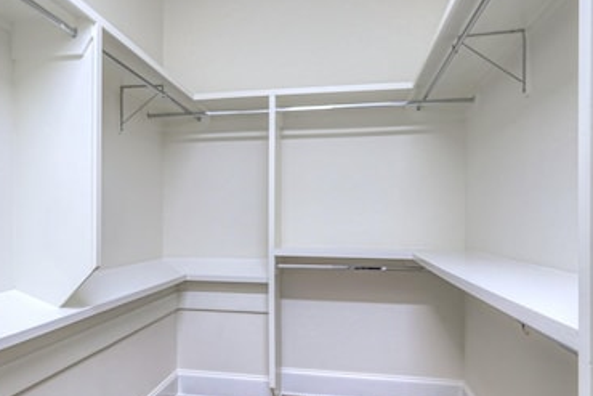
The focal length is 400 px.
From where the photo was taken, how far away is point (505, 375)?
1.90 m

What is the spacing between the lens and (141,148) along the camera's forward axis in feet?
7.96

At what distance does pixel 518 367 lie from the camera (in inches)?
69.2

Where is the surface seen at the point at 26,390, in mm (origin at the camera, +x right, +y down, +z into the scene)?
(-941, 670, 1270)

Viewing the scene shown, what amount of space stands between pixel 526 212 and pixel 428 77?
2.59 ft

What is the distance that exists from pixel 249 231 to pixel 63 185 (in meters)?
1.42

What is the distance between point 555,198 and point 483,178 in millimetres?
767

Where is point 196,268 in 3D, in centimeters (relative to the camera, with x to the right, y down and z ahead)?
(-68, 48, 259)

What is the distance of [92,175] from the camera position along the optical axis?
4.47 feet

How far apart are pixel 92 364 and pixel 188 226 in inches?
47.2

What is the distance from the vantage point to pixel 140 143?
241cm

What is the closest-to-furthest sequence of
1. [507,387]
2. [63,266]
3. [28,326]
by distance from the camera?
[28,326]
[63,266]
[507,387]

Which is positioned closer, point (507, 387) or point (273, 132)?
point (507, 387)

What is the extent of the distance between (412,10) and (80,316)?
8.46 feet

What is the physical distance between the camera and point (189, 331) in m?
2.59

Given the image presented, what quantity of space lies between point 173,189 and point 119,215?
60 centimetres

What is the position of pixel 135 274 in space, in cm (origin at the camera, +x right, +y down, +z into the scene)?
(-91, 43, 214)

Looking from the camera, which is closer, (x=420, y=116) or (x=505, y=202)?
(x=505, y=202)

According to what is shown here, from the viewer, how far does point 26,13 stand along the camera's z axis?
1.36 meters

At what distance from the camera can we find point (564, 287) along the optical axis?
1188mm

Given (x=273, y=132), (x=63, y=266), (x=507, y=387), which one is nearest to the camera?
(x=63, y=266)

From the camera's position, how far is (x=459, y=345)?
2.56 meters

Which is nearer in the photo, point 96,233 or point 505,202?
point 96,233
